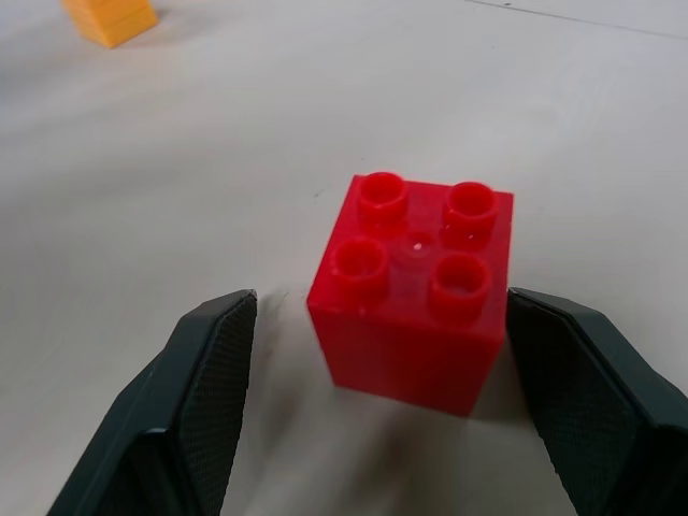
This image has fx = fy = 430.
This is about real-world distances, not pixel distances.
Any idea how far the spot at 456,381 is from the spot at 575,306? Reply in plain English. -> That's roughly 1 in.
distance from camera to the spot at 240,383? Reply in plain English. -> Close to 3 in.
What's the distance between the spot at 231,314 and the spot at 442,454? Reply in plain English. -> Around 2 in.
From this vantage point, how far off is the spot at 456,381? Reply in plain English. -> Close to 3 in.
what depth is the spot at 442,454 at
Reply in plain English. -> Around 3 in.
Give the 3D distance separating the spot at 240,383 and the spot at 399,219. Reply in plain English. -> Close to 2 in.
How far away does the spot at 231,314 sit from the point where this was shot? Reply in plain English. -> It's 3 in away.
